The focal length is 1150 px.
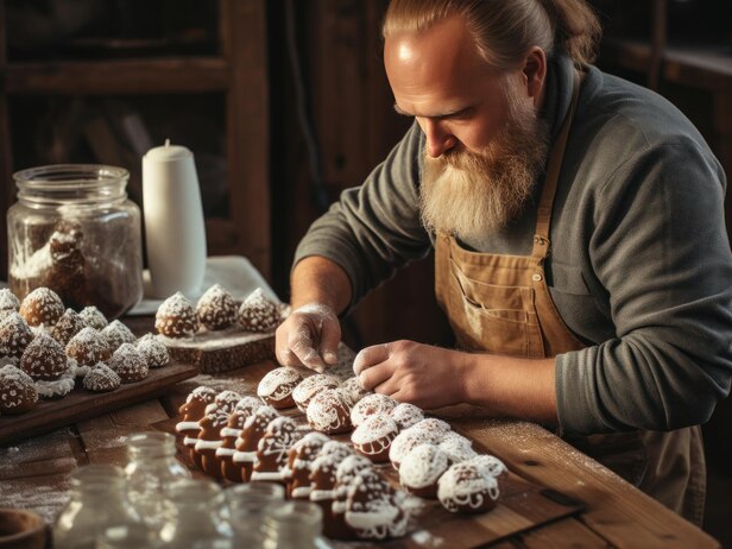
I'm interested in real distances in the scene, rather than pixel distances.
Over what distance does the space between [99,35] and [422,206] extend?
72.2 inches

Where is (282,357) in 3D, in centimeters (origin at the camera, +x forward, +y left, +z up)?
(232, 17, -17)

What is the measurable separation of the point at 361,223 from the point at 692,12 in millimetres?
2381

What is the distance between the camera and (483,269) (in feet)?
8.05

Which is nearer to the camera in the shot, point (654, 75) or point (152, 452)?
point (152, 452)

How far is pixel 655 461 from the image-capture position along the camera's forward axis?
7.96 feet

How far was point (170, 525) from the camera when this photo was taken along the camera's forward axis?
140 centimetres

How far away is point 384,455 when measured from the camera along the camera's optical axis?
1.89 meters

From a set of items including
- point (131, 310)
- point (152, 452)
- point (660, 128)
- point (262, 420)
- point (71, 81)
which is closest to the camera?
point (152, 452)

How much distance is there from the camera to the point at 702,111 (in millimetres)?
4155

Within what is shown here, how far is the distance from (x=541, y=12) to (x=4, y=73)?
7.14 feet

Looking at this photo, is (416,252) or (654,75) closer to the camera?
(416,252)

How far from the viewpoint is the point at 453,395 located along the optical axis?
212cm

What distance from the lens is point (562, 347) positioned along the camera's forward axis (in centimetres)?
240

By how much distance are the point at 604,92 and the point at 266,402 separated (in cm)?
93

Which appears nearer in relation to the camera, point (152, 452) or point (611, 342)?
point (152, 452)

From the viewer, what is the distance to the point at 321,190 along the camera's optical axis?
433 centimetres

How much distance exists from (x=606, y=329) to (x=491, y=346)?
0.27 m

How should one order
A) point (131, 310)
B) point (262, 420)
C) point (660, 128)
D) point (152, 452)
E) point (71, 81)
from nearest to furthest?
point (152, 452), point (262, 420), point (660, 128), point (131, 310), point (71, 81)

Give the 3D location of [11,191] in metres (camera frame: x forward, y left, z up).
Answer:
(3.95, 1.22, 0.28)

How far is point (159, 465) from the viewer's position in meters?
1.52

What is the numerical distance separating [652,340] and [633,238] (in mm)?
199

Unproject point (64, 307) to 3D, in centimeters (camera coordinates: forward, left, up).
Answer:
(255, 67, -7)
